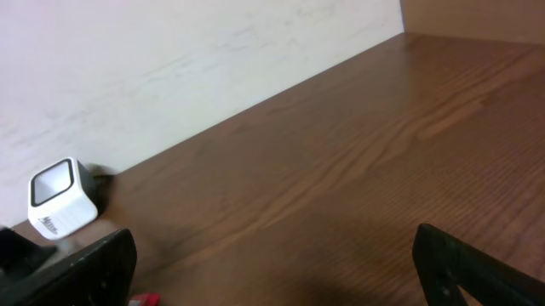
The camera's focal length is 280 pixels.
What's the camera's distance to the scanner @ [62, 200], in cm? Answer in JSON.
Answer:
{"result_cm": 43.6}
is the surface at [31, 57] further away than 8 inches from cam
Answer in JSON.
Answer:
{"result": true}
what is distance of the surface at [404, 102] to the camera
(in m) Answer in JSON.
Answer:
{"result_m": 0.422}
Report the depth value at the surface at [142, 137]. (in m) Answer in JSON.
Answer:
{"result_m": 0.572}
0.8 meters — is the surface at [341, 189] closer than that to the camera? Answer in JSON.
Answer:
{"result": true}
